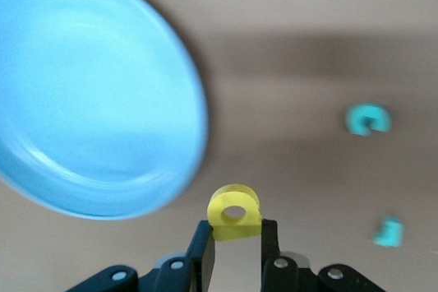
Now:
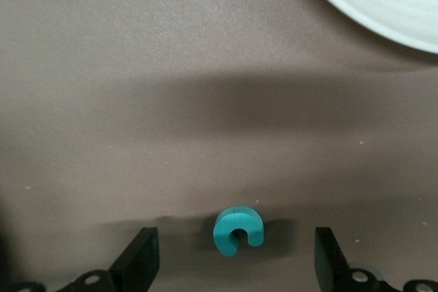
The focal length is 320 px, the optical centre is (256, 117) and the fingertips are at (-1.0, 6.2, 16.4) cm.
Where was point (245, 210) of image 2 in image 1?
[375, 105]
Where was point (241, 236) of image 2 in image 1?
[372, 122]
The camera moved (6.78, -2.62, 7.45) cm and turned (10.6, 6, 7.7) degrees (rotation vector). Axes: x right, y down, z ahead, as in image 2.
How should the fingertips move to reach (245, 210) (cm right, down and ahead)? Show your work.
Same point in image 1: (375, 105)
Lens distortion: small
With the camera's turn undone = (375, 105) rotated by (-10.6, -6, -7.7) degrees = (340, 151)
Disparity in x = 340 - 245 = 95 px
Pixels from centre = 340 - 256 = 84 px
Depth = (focal length * move right - pixels from centre * move ahead) / disparity = (320 * 6.78 - 84 * 7.45) / 95 = (2169.6 - 625.8) / 95 = 1543.8 / 95 = 16.3 cm
Right of the camera = (x - centre x) * depth / focal length = (245 - 256) * 16.3 / 320 = -0.6 cm
Down from the camera = (y - centre y) * depth / focal length = (210 - 117) * 16.3 / 320 = 4.7 cm
From the fingertips = (right, down, depth) - fingertips = (-0.6, 4.7, 16.3) - (-1.0, 6.2, 16.4) = (0.4, -1.5, -0.1) cm
Between the fingers? maybe
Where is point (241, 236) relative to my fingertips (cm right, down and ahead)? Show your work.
Same point in image 1: (372, 122)
Lens distortion: small
With the camera's turn undone = (372, 122) rotated by (-10.6, -6, -7.7) degrees = (340, 168)
Disparity in x = 340 - 241 = 99 px
Pixels from centre = 340 - 256 = 84 px
Depth = (focal length * move right - pixels from centre * move ahead) / disparity = (320 * 6.78 - 84 * 7.45) / 99 = (2169.6 - 625.8) / 99 = 1543.8 / 99 = 15.6 cm
Right of the camera = (x - centre x) * depth / focal length = (241 - 256) * 15.6 / 320 = -0.7 cm
Down from the camera = (y - centre y) * depth / focal length = (236 - 117) * 15.6 / 320 = 5.8 cm
From the fingertips = (right, down, depth) - fingertips = (-0.7, 5.8, 15.6) - (-1.0, 6.2, 16.4) = (0.3, -0.4, -0.8) cm
Between the fingers? yes
